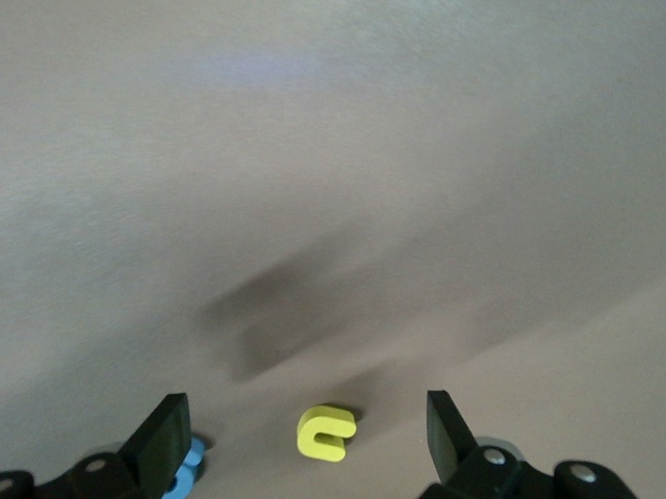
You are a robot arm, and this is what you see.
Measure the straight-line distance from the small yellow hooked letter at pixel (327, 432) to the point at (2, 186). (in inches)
6.3 inches

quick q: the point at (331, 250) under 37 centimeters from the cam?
Yes

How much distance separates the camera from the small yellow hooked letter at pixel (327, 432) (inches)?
7.1 inches

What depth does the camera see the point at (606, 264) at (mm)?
179 millimeters

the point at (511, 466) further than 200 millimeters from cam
No

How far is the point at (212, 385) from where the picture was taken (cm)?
17.7 centimeters

